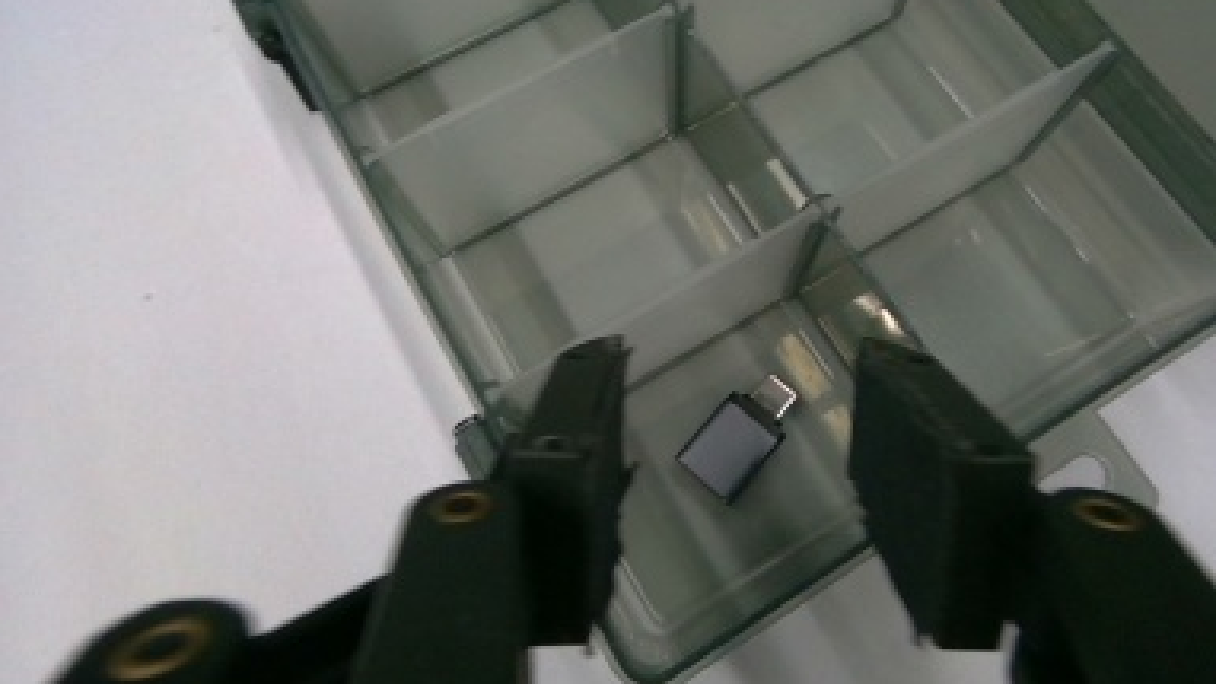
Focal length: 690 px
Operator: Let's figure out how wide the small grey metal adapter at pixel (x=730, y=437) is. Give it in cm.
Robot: A grasp on the small grey metal adapter at pixel (x=730, y=437) requires a jaw opening of about 1.3 cm.
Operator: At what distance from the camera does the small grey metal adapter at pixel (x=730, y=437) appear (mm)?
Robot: Seen from the camera, the small grey metal adapter at pixel (x=730, y=437) lies at a depth of 140 mm.
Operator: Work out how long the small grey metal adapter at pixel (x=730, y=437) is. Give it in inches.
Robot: Tip to tip, the small grey metal adapter at pixel (x=730, y=437) measures about 1.1 in.
